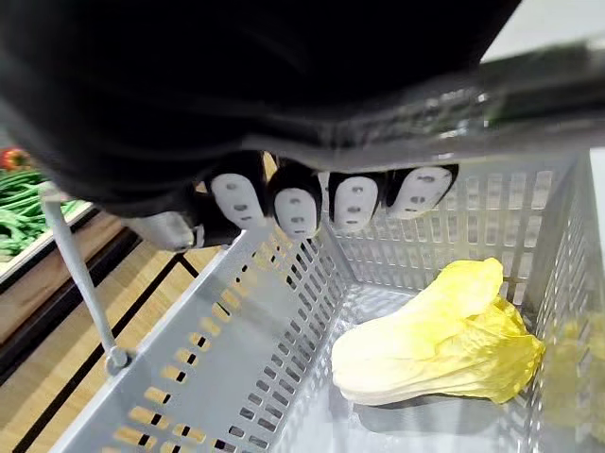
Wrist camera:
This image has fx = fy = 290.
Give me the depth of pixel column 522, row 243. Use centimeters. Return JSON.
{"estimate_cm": 22.7}

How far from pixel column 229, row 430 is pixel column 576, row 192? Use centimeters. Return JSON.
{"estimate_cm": 29.3}

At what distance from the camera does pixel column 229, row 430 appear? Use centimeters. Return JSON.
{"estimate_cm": 23.1}

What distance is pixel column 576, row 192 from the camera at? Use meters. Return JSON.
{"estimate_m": 0.167}

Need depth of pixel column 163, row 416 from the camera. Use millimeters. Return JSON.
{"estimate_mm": 182}

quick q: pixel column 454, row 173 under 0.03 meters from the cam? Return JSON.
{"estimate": false}

